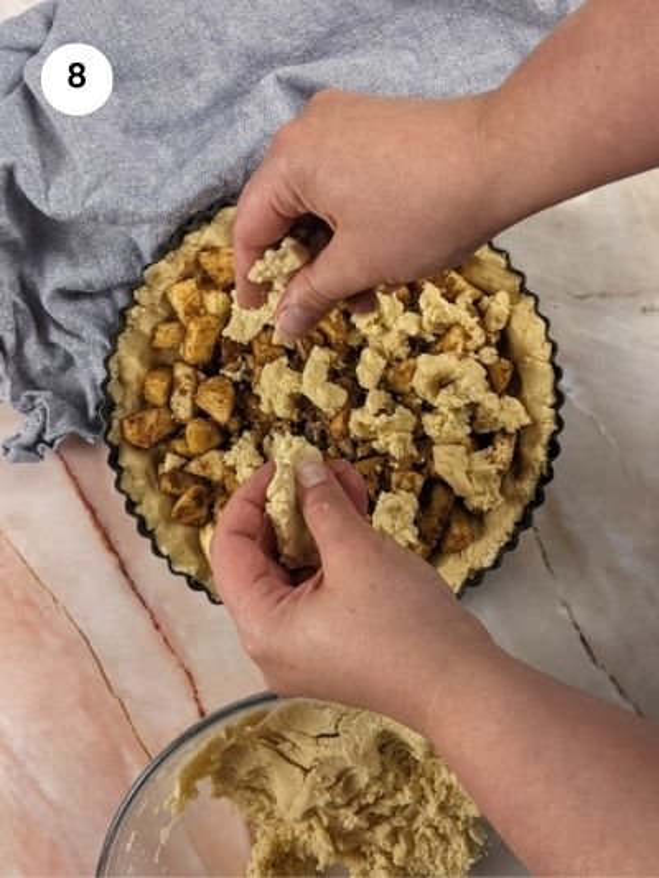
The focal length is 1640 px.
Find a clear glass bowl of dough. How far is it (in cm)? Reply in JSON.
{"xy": [208, 817], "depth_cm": 92.0}
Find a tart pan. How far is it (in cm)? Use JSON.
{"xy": [203, 587], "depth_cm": 86.9}
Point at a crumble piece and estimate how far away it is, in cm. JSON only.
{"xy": [289, 501], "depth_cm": 75.7}
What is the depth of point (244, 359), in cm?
87.8
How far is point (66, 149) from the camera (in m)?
0.93
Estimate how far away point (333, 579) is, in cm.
71.3
